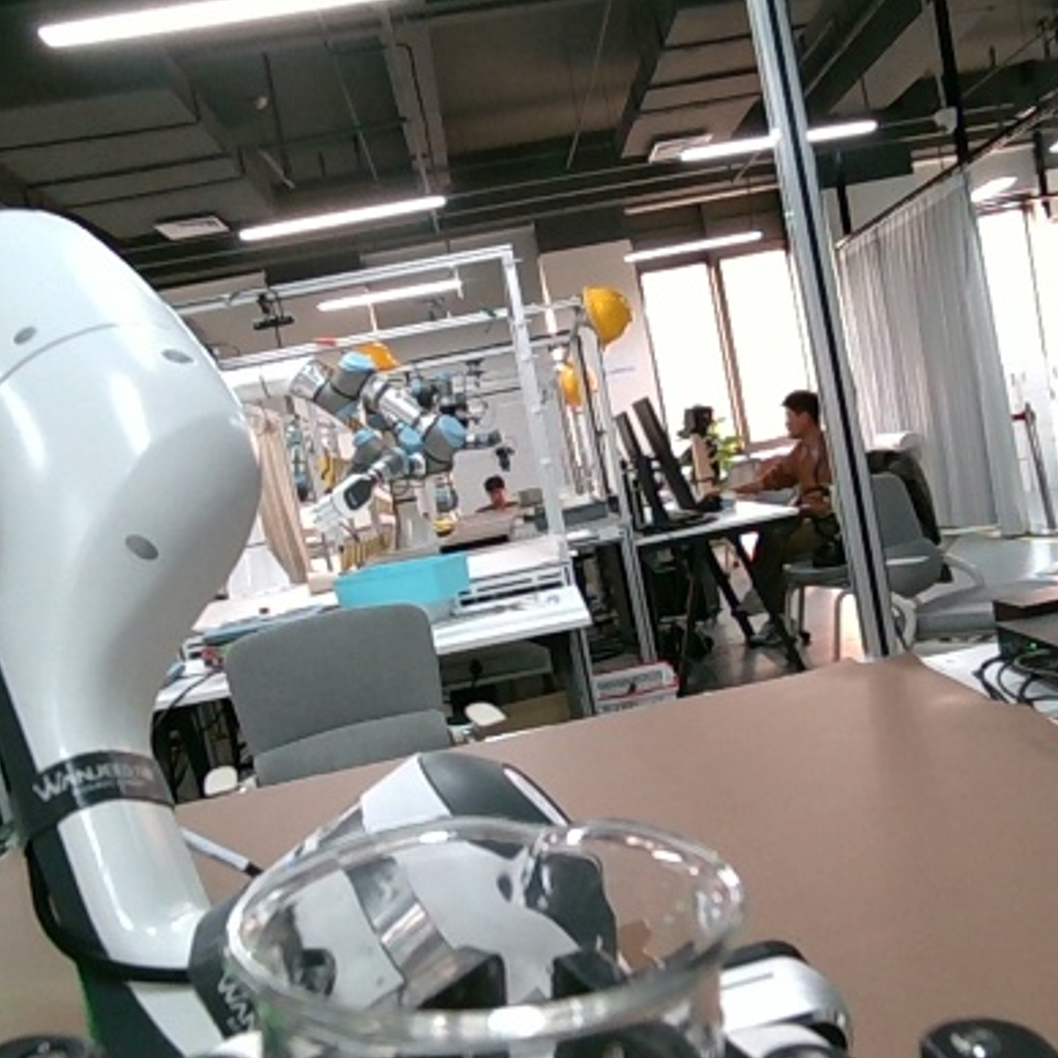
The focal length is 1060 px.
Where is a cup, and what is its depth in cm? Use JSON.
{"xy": [426, 953], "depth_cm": 13.6}
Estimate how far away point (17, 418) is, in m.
0.422
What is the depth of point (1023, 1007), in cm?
58.9
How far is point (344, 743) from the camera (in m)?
2.229
